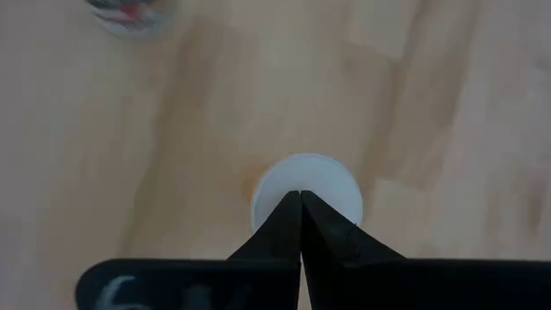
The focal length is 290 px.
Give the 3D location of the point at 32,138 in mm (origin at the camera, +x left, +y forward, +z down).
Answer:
(117, 136, -8)

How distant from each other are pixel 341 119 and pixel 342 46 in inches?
1.63

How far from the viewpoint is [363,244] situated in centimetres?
6.6

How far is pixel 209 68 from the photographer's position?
14.9 centimetres

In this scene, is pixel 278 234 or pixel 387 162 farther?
pixel 387 162

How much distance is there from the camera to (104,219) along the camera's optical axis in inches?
5.61

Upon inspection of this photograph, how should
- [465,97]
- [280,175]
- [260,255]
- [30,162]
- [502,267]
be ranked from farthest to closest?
[465,97], [30,162], [280,175], [260,255], [502,267]

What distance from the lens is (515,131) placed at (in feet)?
0.589

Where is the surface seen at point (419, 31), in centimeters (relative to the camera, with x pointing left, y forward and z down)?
(-8.5, 16.7, -7.3)

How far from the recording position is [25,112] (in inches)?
5.34

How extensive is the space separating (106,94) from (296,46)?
0.330 feet

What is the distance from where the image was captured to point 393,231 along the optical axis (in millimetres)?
168

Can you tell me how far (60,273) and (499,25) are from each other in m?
0.286

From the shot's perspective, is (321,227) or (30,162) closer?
(321,227)

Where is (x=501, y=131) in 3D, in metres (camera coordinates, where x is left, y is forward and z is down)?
(-0.143, 0.178, -0.015)

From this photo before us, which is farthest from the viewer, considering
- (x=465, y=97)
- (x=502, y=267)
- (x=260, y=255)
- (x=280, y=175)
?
(x=465, y=97)

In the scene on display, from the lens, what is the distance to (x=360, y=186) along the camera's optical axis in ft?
0.537

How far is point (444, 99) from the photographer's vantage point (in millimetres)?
171

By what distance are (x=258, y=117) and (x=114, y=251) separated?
0.332 ft

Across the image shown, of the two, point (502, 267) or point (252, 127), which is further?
point (252, 127)

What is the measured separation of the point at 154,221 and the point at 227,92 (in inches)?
3.04

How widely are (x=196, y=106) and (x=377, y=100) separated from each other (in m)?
0.101

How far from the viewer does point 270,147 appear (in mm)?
155
